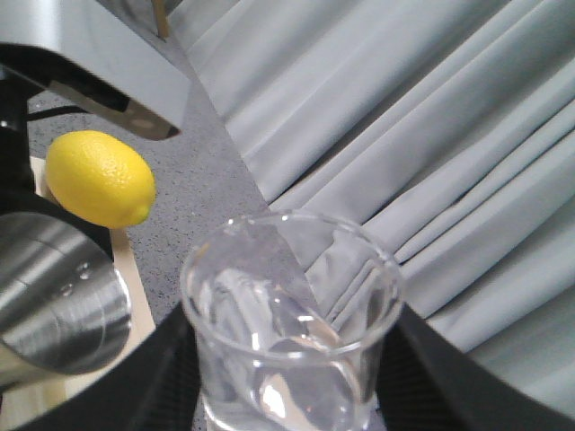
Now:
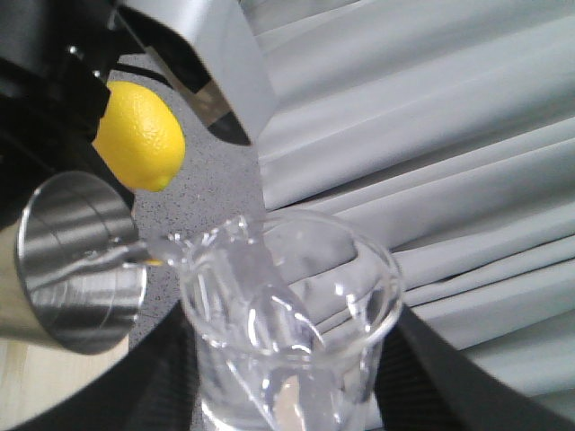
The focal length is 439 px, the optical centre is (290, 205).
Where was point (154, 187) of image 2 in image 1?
[136, 219]
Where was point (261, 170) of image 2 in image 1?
[248, 166]
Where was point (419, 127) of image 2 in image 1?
[379, 65]
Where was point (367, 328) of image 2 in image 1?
moved
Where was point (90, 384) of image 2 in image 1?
on the gripper
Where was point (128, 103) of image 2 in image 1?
[79, 150]
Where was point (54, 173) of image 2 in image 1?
moved
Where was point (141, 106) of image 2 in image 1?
[91, 148]
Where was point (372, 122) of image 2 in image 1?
[333, 79]
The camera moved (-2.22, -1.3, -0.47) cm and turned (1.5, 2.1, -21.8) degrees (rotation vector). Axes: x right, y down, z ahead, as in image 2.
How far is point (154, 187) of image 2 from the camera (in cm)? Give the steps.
In image 1: (136, 219)
Lens distortion: small
Without the rotation = (136, 219) rotated by (-1.5, -2.1, 21.8) degrees = (122, 168)
Parallax in x = 122 - 154 = -32 px
Pixels from centre = 122 - 290 = -168 px
Depth = (focal length * move right - pixels from centre * move ahead) / parallax = (439 * (-2.22) - (-168) * (-0.47)) / (-32) = (-974.58 - 78.96) / (-32) = -1053.54 / (-32) = 32.9 cm
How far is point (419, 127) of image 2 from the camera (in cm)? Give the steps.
In image 1: (379, 65)
Lens distortion: small
Without the rotation = (379, 65) rotated by (-1.5, -2.1, 21.8) degrees = (405, 118)
Parallax in x = 405 - 419 = -14 px
Pixels from centre = 405 - 290 = 115 px
Depth = (focal length * move right - pixels from centre * move ahead) / parallax = (439 * (-2.22) - 115 * (-0.47)) / (-14) = (-974.58 - (-54.05)) / (-14) = -920.53 / (-14) = 65.8 cm
